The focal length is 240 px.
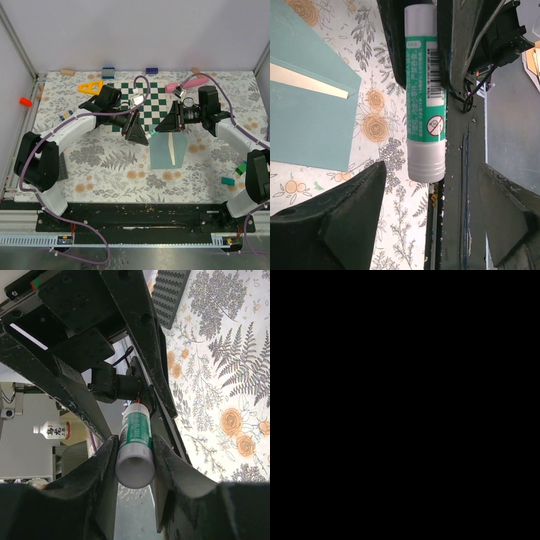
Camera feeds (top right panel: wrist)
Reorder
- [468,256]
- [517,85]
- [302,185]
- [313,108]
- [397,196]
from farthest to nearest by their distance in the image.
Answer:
1. [517,85]
2. [468,256]
3. [397,196]
4. [313,108]
5. [302,185]

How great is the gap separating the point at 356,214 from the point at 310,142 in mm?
214

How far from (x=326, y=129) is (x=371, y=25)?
18.1 cm

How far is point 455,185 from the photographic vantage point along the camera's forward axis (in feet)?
1.38

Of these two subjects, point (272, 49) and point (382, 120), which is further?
point (382, 120)

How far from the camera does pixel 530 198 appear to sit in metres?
0.08

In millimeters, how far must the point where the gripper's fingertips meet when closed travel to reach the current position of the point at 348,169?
183

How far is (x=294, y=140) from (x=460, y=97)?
308mm

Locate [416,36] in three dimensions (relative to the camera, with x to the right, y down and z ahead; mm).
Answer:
(5, -42, 102)

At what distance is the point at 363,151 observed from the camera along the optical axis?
0.33 meters

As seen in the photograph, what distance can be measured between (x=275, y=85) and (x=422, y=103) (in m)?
0.23

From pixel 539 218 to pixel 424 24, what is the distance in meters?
0.08

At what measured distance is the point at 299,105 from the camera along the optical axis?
288 mm

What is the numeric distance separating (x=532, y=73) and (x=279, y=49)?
725 millimetres

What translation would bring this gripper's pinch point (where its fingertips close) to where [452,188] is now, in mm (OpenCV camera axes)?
(66, 73, 266)

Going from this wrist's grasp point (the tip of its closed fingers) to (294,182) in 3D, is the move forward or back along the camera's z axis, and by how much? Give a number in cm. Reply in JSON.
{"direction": "forward", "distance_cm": 12.2}

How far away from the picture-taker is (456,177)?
425 mm

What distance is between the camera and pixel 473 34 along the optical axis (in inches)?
4.38

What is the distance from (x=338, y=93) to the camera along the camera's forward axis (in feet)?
1.05

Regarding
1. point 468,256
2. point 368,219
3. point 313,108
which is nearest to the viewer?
point 368,219

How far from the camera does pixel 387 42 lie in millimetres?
113

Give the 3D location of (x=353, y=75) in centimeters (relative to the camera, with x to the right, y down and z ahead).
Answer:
(-6.9, -8.0, 33.9)

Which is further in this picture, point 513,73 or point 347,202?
point 513,73

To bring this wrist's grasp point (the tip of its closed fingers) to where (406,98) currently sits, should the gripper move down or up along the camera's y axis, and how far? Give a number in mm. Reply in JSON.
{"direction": "up", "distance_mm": 37}

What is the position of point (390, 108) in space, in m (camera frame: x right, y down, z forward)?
(-0.020, -0.040, 0.368)

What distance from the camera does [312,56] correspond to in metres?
0.31

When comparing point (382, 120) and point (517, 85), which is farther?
point (517, 85)
